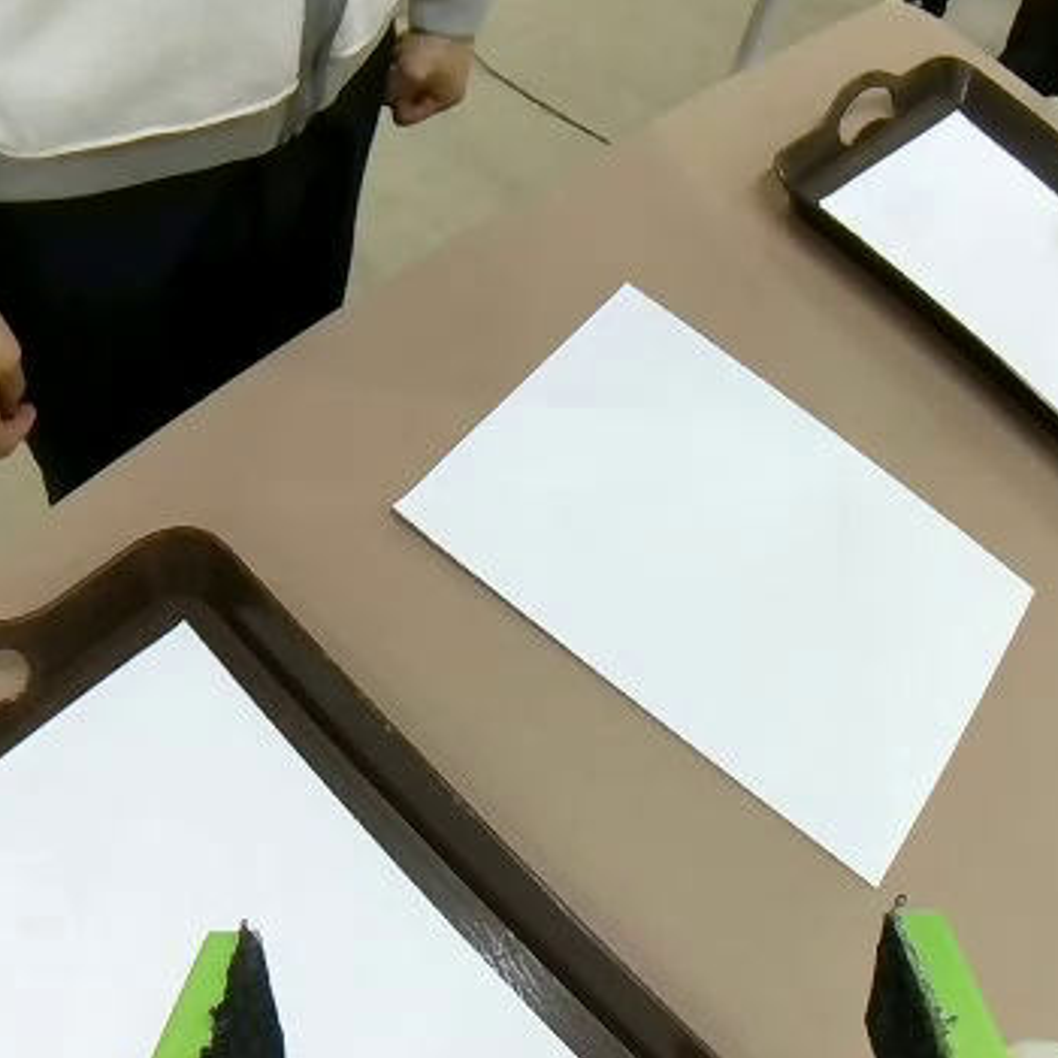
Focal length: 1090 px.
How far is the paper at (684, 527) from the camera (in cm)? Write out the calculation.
True size ≈ 29.6 cm
Opposite edges: (513, 393), (958, 742)
Apparent size = √((958 − 513)² + (742 − 393)²) = 566 px
Distance = focal length × true size / apparent size = 1090 × 29.6 / 566 = 57.0 cm
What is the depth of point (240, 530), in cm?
50.9
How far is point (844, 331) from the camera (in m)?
0.640
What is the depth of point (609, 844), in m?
0.481
